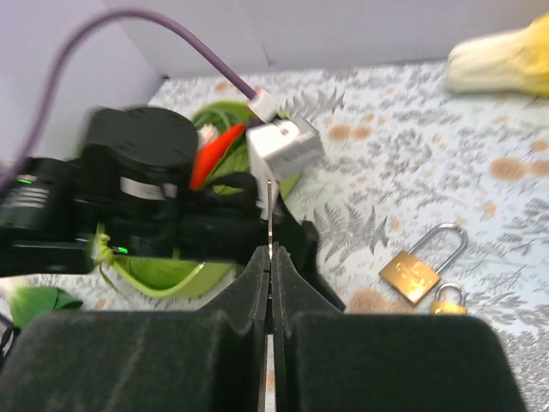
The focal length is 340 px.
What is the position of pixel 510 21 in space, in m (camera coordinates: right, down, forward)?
(0.373, -0.297, 0.527)

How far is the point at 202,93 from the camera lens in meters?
0.860

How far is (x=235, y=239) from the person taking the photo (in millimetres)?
266

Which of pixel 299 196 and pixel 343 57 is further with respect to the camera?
pixel 343 57

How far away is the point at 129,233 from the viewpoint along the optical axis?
24.1 cm

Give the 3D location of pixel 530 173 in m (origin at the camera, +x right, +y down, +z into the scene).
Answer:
(0.331, -0.047, 0.432)

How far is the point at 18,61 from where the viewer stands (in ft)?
2.346

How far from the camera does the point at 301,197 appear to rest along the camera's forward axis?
553 millimetres

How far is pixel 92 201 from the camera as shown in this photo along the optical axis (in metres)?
0.217

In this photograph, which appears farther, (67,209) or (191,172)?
(67,209)

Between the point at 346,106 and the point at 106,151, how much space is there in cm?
52.2

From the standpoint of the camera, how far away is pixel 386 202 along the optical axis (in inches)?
19.20

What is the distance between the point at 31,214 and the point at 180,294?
0.273 meters

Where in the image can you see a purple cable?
(214, 60)

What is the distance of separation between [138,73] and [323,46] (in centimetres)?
55.7

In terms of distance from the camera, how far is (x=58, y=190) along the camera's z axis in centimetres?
23.2

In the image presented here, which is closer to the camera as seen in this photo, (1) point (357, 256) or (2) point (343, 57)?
(1) point (357, 256)

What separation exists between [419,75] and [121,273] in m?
0.603
